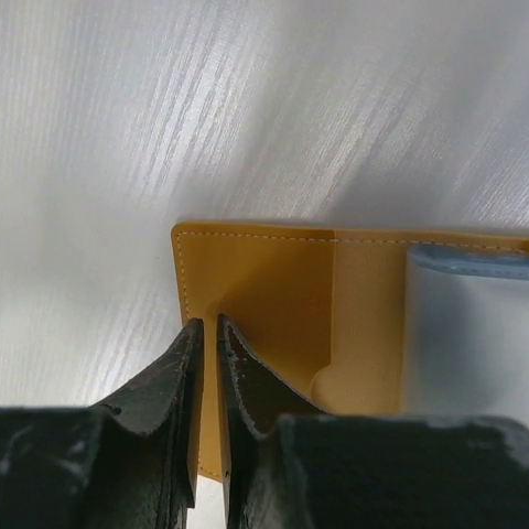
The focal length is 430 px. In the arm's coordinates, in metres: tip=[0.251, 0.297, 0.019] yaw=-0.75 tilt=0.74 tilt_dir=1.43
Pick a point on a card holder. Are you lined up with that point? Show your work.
Card holder: at (313, 294)
Going straight down, the gripper lands at: (220, 319)
Offset right in the picture: about 0.034 m
Offset up in the picture: about 0.016 m
Picture right, in the arm's axes = (cos(yaw), sin(yaw)) = (cos(-0.75), sin(-0.75)) = (0.732, -0.682)
Picture up, in the arm's axes = (-sin(yaw), cos(yaw)) = (0.682, 0.732)
Move = offset right * picture right + offset up * picture up = 0.034 * (0.732, -0.682) + 0.016 * (0.682, 0.732) = (0.036, -0.011) m
Goal = tip + move = (0.251, 0.297) + (0.036, -0.011) = (0.287, 0.286) m
Distance to move = sqrt(0.036^2 + (-0.011)^2) = 0.038 m
Lined up (within 0.02 m)? 0.038 >= 0.02, so no
